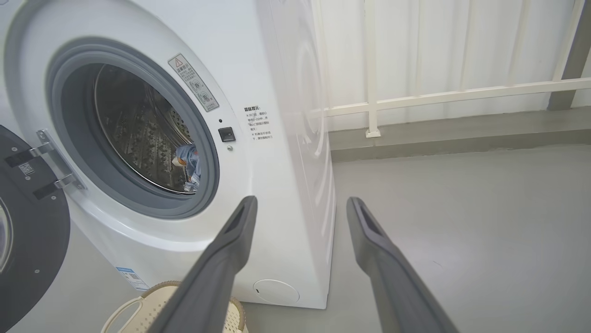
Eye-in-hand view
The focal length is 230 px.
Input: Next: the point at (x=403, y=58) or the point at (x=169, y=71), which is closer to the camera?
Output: the point at (x=169, y=71)
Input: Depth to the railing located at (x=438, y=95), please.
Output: 38.4 inches
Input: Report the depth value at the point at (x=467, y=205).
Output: 28.5 inches
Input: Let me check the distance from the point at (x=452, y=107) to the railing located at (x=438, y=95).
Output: 7.0 inches
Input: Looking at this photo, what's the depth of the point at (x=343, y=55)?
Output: 38.8 inches
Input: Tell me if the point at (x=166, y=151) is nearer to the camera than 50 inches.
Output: yes
